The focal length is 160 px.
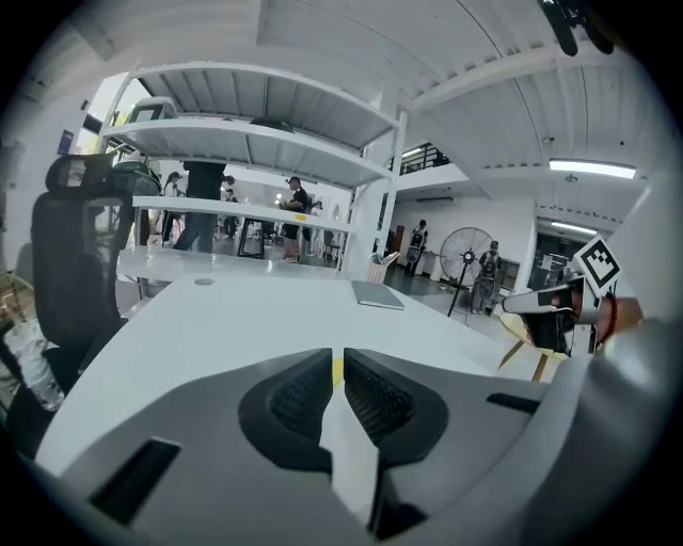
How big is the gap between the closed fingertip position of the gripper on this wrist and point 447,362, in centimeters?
28.1

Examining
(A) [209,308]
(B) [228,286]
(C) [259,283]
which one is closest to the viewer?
(A) [209,308]

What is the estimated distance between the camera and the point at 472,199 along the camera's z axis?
3.61 meters

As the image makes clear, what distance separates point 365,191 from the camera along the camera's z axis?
1.36 meters

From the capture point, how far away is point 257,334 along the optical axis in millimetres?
263

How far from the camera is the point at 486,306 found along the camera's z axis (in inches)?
122.74

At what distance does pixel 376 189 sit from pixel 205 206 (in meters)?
1.18

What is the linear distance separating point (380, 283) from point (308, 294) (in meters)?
0.34

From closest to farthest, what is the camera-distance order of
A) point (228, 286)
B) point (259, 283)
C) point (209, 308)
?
point (209, 308)
point (228, 286)
point (259, 283)

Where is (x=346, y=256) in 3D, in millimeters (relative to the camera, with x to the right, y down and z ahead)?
(56, -153, 1657)

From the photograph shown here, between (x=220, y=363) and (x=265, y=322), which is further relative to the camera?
(x=265, y=322)

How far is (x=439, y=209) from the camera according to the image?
174.58 inches

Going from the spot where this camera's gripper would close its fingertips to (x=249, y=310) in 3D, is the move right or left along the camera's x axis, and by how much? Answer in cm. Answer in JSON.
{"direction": "left", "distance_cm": 21.2}

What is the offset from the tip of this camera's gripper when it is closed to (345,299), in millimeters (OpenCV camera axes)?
(6, 34, 393)

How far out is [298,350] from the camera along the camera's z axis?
24.8 centimetres

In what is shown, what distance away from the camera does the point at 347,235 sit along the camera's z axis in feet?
5.34

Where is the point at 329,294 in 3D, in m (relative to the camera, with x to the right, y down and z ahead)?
(-0.037, 0.076, 0.513)

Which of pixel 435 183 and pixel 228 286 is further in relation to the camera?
pixel 435 183

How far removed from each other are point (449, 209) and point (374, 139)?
4.24m

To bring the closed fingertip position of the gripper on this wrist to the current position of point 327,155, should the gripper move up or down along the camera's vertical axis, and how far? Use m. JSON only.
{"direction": "up", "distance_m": 0.786}

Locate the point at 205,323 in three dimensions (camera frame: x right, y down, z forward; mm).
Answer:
(-255, 99, 246)

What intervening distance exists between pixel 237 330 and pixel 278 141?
3.298 ft

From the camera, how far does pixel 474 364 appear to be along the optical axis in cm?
25.1

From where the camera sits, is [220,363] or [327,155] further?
[327,155]

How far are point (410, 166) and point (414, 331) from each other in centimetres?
571.0

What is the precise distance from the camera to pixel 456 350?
0.985 feet
